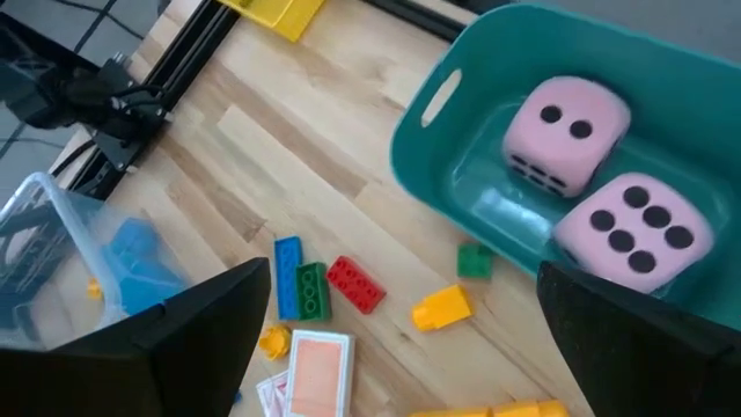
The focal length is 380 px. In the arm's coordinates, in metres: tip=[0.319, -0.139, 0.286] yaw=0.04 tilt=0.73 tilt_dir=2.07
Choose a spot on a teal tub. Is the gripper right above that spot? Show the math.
Teal tub: at (528, 42)
Going straight down, the gripper lands at: (490, 306)
Offset right in the picture ~ 0.058 m
Offset up in the picture ~ 0.225 m
Picture right, in the arm's axes = (cos(yaw), sin(yaw)) = (cos(0.04), sin(0.04)) = (0.999, 0.040)
Picture up, in the arm's axes = (-sin(yaw), cos(yaw)) = (-0.040, 0.999)
Move = offset right * picture right + offset up * picture up = 0.058 * (0.999, 0.040) + 0.225 * (-0.040, 0.999) = (0.049, 0.227) m
Goal = tip + move = (0.319, -0.139) + (0.049, 0.227) = (0.368, 0.088) m
Length of the move = sqrt(0.049**2 + 0.227**2) = 0.232 m
Lined up (within 0.02 m)? 0.232 >= 0.02, so no
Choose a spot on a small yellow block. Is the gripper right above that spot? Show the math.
Small yellow block: at (273, 342)
Going straight down, the gripper lands at: (490, 306)
Offset right in the picture ~ -0.246 m
Offset up in the picture ~ -0.039 m
Picture right, in the arm's axes = (cos(yaw), sin(yaw)) = (cos(0.04), sin(0.04)) = (0.999, 0.040)
Picture up, in the arm's axes = (-sin(yaw), cos(yaw)) = (-0.040, 0.999)
Move = offset right * picture right + offset up * picture up = -0.246 * (0.999, 0.040) + (-0.039) * (-0.040, 0.999) = (-0.244, -0.049) m
Goal = tip + move = (0.319, -0.139) + (-0.244, -0.049) = (0.075, -0.188) m
Length of the move = sqrt((-0.244)**2 + (-0.049)**2) = 0.249 m
Lined up (within 0.02 m)? 0.249 >= 0.02, so no
